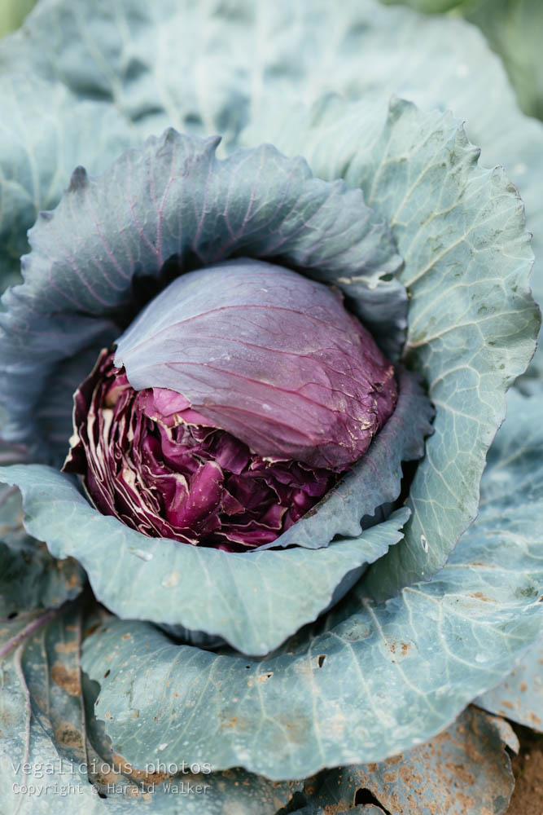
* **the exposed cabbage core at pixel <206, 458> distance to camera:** 49 cm.
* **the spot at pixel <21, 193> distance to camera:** 58 cm.
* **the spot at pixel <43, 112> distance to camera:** 59 cm.
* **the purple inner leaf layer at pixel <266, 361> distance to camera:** 49 cm.
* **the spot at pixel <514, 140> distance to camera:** 65 cm.
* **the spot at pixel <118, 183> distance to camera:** 51 cm.
